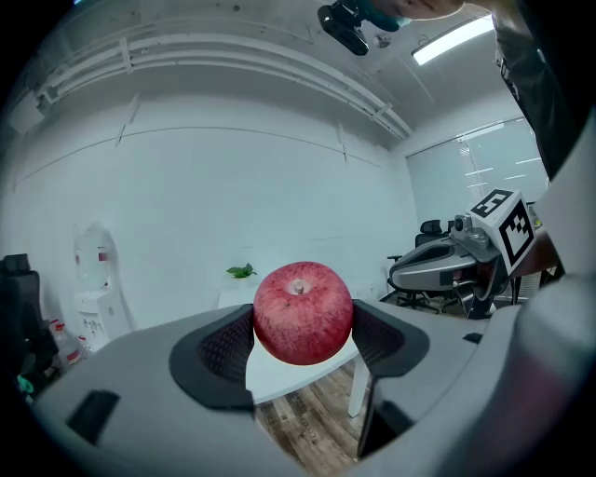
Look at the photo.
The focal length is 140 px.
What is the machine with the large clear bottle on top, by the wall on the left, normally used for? It is normally used for dispensing drinking water.
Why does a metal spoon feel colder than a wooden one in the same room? Metal conducts heat away from your hand faster than wood does.
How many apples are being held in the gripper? There is one apple in the gripper.
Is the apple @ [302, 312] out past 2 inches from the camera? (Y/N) Y
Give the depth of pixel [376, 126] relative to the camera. 78.7 inches
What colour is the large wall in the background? White
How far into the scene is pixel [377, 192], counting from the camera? 70.9 inches
